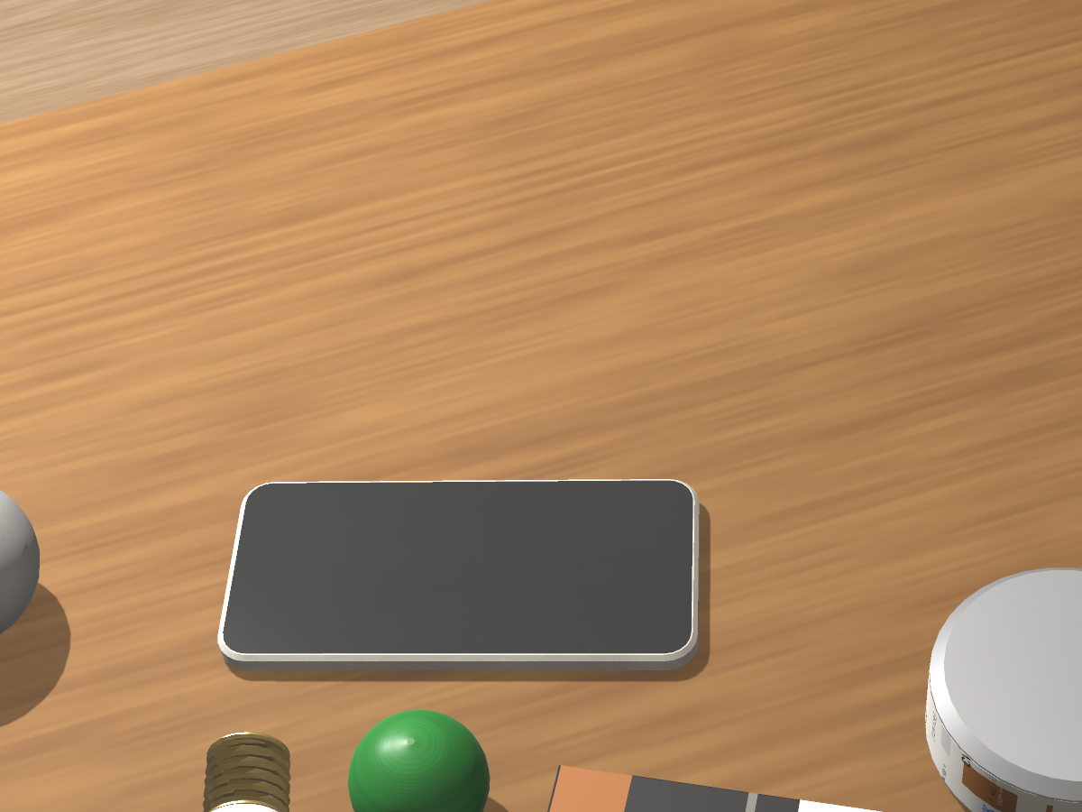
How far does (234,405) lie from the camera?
841mm

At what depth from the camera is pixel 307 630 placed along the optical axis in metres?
0.760

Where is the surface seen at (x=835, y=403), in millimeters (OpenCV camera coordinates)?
(104, -1, 820)

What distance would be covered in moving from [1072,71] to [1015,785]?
35.9 cm

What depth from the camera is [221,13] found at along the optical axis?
2.022 m

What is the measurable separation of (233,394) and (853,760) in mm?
268

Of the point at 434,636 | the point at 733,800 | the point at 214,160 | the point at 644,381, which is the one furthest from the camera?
the point at 214,160

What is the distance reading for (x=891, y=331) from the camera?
0.841m

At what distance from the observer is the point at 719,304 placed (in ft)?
2.810

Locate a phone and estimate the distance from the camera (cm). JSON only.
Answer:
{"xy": [464, 576], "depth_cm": 77.0}

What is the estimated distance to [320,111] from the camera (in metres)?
0.946

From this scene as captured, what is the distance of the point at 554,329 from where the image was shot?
33.63 inches

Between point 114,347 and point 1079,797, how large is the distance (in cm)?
39.3

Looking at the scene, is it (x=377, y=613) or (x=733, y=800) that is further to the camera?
(x=377, y=613)

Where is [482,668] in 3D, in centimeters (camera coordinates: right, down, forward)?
(-1.9, 8.5, 75.2)

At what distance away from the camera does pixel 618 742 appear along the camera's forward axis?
732 millimetres

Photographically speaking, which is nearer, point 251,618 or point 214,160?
point 251,618

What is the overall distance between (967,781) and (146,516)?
29.8cm
